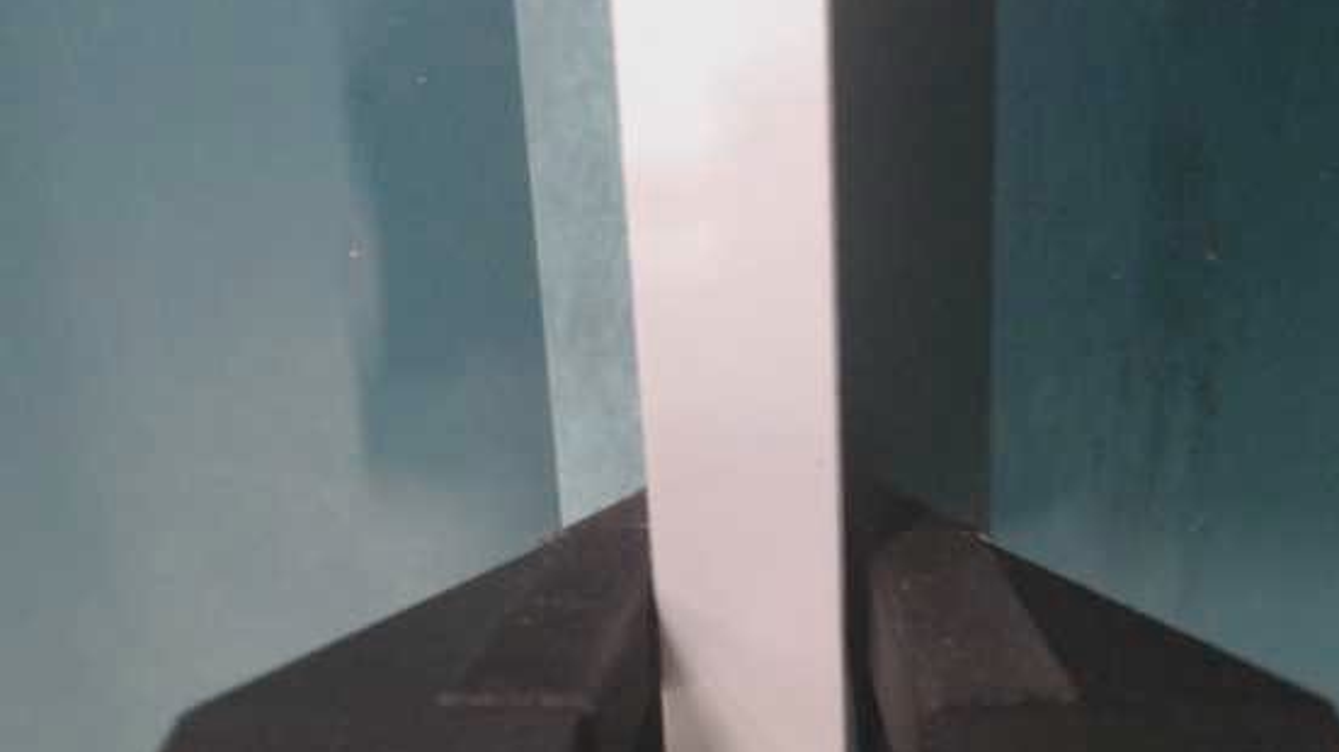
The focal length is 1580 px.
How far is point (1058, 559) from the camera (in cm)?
17.4
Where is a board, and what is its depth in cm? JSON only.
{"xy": [731, 197], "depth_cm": 11.0}
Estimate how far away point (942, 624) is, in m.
0.108
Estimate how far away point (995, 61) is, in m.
0.154
